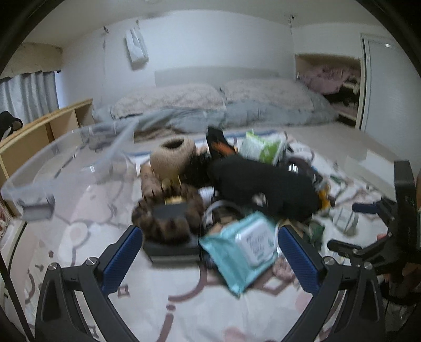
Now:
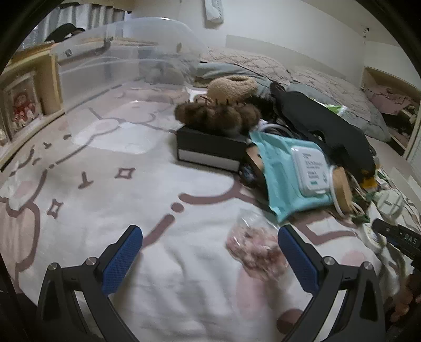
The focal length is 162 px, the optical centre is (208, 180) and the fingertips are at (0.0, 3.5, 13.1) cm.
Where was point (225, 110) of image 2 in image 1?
[173, 224]
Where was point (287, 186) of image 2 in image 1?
[238, 270]
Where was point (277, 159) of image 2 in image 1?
[226, 253]
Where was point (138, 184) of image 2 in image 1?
[137, 298]
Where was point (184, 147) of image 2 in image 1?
[153, 254]
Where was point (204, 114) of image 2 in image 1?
[157, 230]
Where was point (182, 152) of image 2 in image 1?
[153, 257]
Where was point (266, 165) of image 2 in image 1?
[218, 261]
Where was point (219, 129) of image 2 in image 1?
[173, 238]
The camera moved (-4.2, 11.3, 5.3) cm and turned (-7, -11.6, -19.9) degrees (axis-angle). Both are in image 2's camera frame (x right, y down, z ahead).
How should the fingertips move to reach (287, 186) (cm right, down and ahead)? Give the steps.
Match in image 1: (238, 270)
Lens distortion: too large to triangulate
Depth ≈ 15.8 cm
Right of the camera ≈ 8.3 cm
Down from the camera ≈ 0.7 cm
From the fingertips = (right, down, depth) − fingertips = (8.3, 0.7, 15.8) − (0.0, 3.5, 13.1) = (8.3, -2.8, 2.7) cm
Between the fingers? no
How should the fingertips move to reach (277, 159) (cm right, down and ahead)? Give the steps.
Match in image 1: (226, 253)
Lens distortion: too large to triangulate
Depth ≈ 17.0 cm
Right of the camera ≈ 7.8 cm
Down from the camera ≈ -2.3 cm
From the fingertips = (right, down, depth) − fingertips = (7.8, -2.3, 17.0) − (0.0, 3.5, 13.1) = (7.8, -5.8, 3.9) cm
Between the fingers? no
